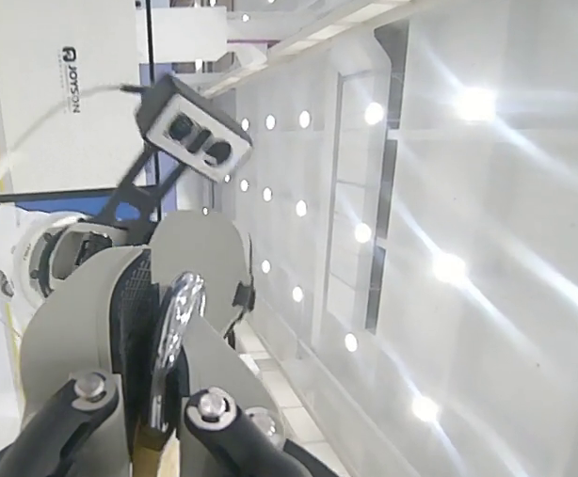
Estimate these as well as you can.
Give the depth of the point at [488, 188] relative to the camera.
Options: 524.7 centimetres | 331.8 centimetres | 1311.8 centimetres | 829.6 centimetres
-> 829.6 centimetres
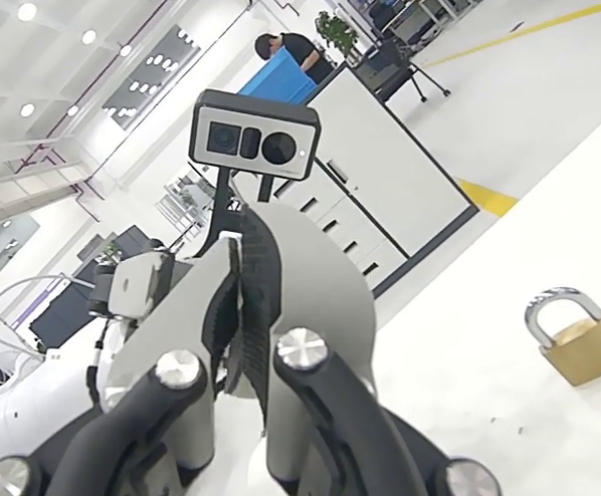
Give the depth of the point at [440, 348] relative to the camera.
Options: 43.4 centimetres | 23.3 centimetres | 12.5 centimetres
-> 43.4 centimetres
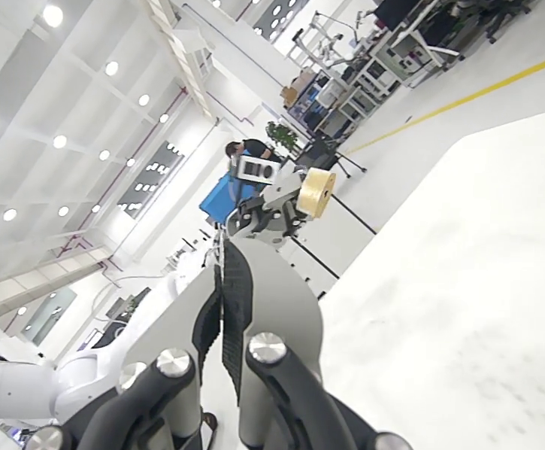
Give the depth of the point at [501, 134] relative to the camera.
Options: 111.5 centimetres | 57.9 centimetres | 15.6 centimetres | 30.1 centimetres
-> 57.9 centimetres
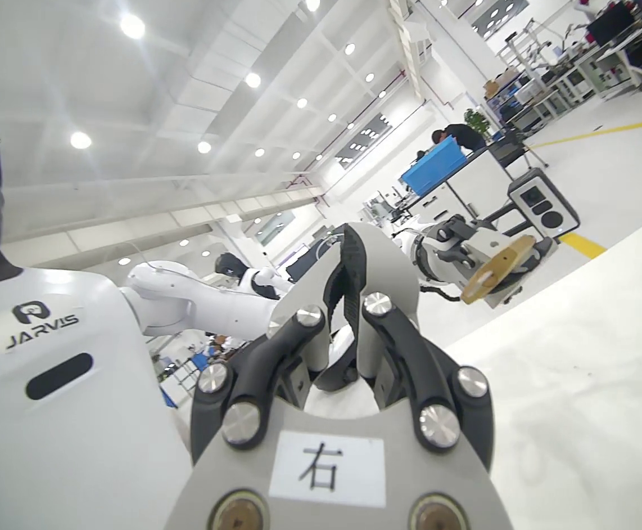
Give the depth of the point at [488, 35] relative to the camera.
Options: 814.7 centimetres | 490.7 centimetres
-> 490.7 centimetres
